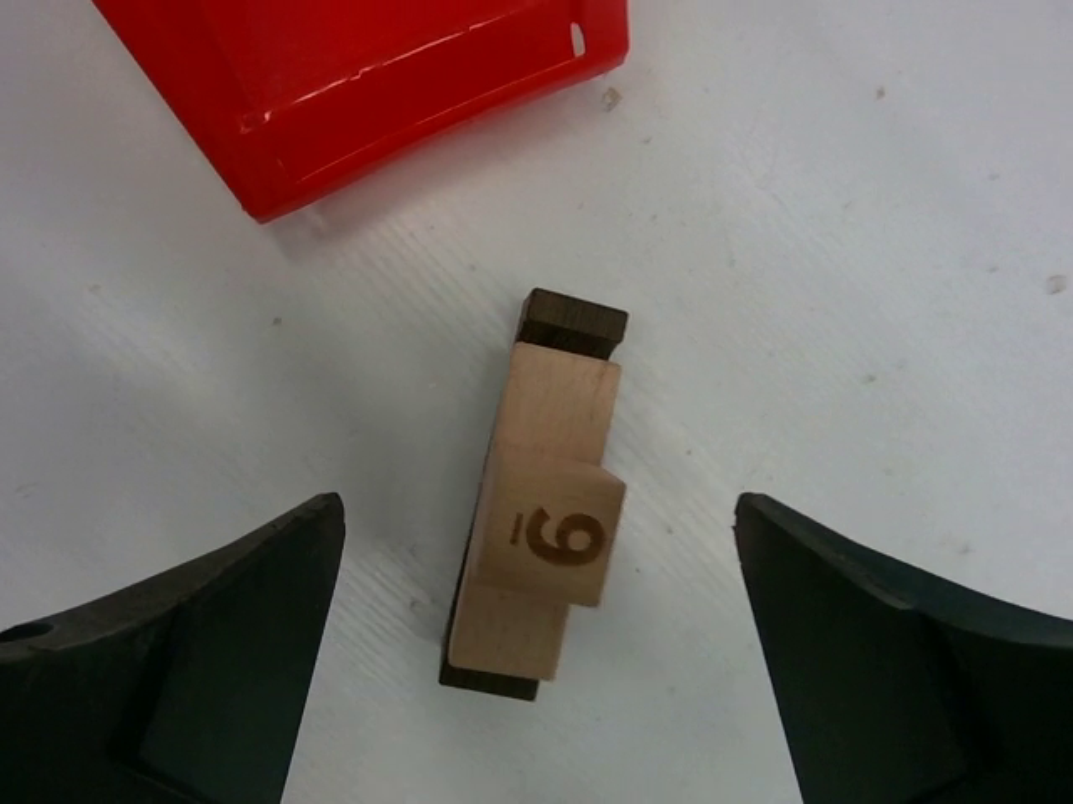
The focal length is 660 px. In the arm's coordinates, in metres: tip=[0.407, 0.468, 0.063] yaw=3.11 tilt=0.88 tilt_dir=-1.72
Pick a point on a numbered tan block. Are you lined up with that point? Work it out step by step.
Numbered tan block: pixel (545, 528)
Where the gripper would land if lowered straight down: (543, 491)
Offset right in the picture ~ 0.000 m
Offset up in the picture ~ -0.008 m
Picture right, in the arm's axes = (cos(yaw), sin(yaw)) = (cos(3.11), sin(3.11)) = (-1.000, 0.032)
Picture up, in the arm's axes = (-sin(yaw), cos(yaw)) = (-0.032, -1.000)
Move = offset right * picture right + offset up * picture up = 0.000 * (-1.000, 0.032) + (-0.008) * (-0.032, -1.000) = (0.000, 0.008) m
Goal = tip + move = (0.407, 0.468) + (0.000, 0.008) = (0.407, 0.476) m
Length of the move = sqrt(0.000**2 + 0.008**2) = 0.008 m
Lined up (within 0.02 m)? 0.008 < 0.02, so yes
